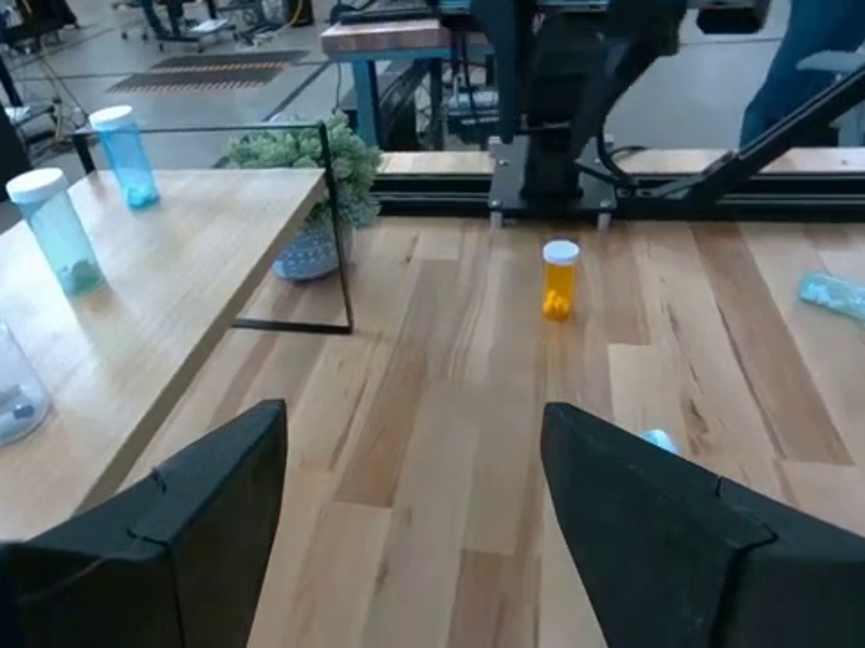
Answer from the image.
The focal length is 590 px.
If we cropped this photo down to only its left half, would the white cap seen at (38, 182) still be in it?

yes

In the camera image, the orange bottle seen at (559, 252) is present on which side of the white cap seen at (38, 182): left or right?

right

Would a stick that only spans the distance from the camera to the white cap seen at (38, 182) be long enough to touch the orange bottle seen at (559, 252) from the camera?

no

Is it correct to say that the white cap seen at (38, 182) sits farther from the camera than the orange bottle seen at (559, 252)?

no

